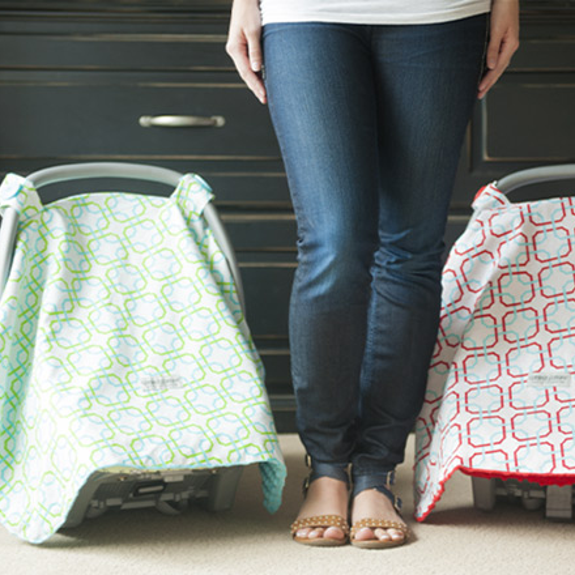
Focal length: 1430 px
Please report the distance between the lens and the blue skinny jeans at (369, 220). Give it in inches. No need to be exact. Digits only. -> 92
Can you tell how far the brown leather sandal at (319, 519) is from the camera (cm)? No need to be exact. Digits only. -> 236
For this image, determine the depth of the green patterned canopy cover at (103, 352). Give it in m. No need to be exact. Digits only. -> 2.42
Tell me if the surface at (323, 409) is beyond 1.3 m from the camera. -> Yes
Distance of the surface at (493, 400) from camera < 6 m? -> Yes
